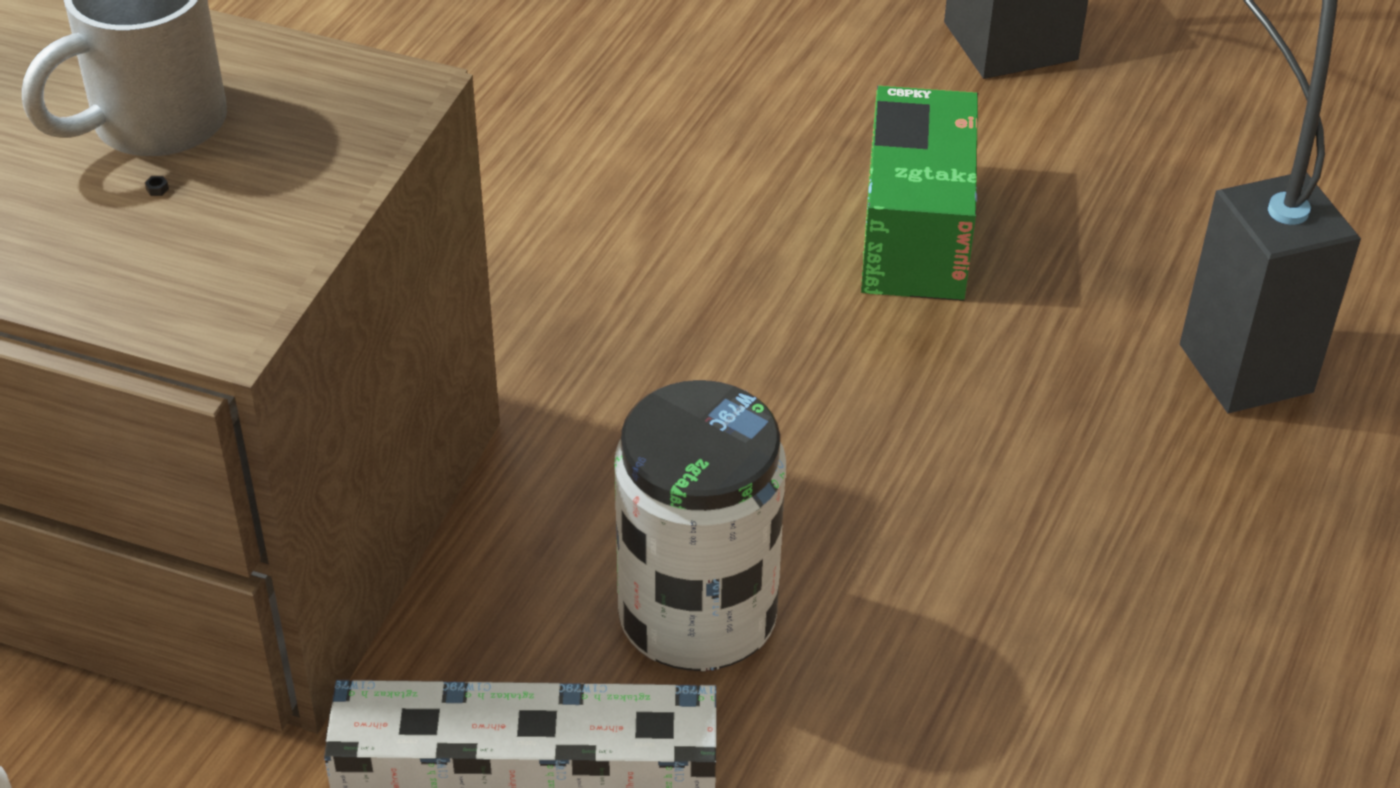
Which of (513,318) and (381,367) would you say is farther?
(513,318)

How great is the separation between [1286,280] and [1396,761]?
0.915ft

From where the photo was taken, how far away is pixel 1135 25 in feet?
5.20

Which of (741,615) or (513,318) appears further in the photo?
(513,318)

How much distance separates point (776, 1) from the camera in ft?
5.25

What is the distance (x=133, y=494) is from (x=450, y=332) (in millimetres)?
219

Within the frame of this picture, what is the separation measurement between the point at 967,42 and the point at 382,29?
42.4 centimetres

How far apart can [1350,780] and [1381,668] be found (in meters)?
0.08

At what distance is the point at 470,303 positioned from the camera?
1194 millimetres

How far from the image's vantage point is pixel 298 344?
3.241 ft

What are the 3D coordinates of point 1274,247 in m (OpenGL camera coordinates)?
(0.325, 0.083, -1.221)

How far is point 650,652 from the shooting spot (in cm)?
116.2

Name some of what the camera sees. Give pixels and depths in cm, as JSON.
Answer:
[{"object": "nut", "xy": [156, 185], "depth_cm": 104.6}, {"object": "box", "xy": [520, 735], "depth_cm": 109.3}]

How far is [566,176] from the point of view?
1457 mm

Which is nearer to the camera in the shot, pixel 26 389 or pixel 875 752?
pixel 26 389

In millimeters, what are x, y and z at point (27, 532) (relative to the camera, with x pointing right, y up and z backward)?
(-335, -69, -1076)

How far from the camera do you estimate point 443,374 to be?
46.50 inches

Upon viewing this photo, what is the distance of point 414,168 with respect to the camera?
1068mm
